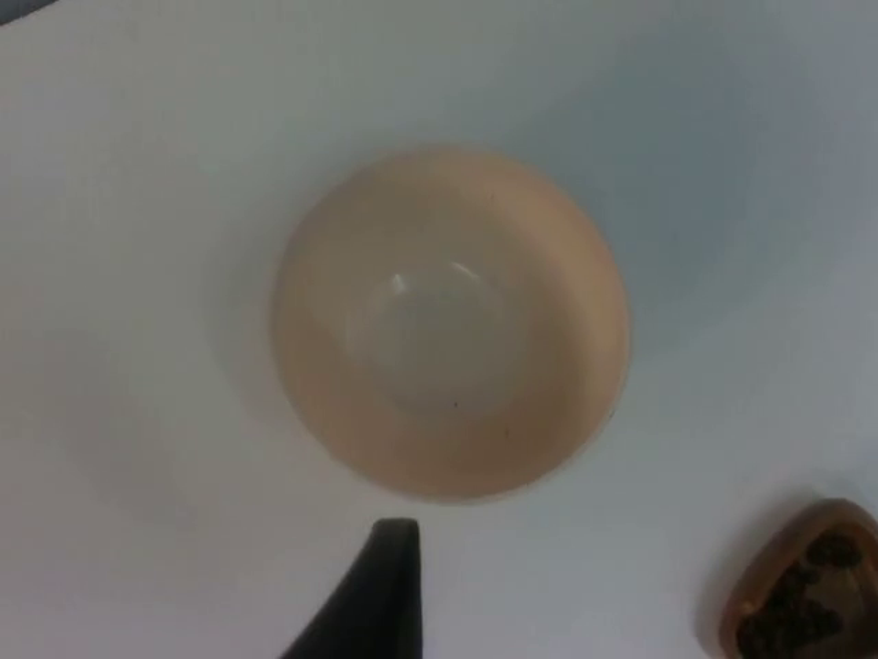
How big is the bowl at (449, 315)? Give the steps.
Actual size ≈ 14.1 cm
Edges: (358, 172), (540, 475)
Apparent size = √((540 - 358)² + (475 - 172)²) = 353 px
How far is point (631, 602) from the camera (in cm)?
38.6
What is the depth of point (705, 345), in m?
0.415
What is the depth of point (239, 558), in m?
0.371
